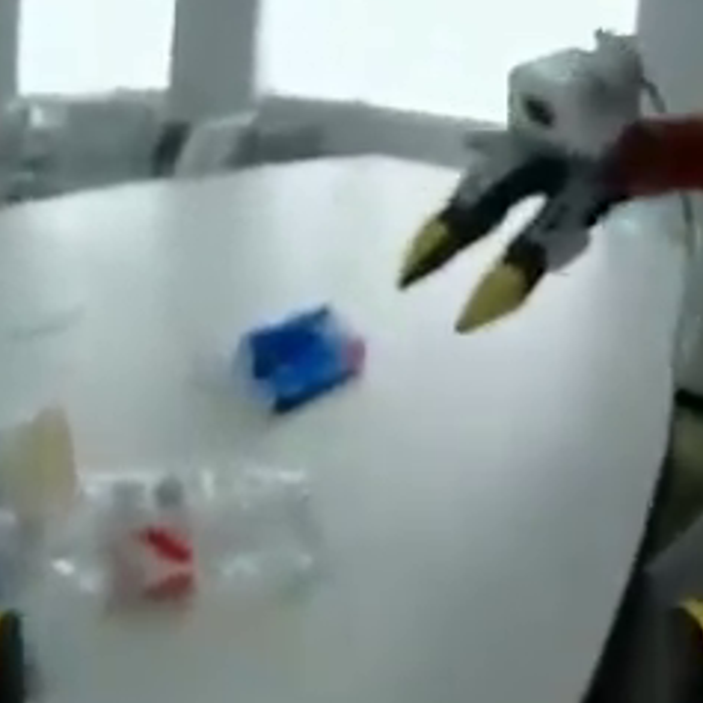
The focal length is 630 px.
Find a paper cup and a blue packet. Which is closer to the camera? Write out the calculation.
Paper cup: at (7, 458), depth ≈ 30.3 cm
Blue packet: at (298, 357), depth ≈ 53.5 cm
Comparison: 30.3 < 53.5
Answer: paper cup
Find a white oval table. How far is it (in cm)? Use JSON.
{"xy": [348, 544], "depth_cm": 35.2}
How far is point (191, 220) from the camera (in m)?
1.06
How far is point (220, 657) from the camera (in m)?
0.27
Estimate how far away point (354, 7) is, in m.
2.51
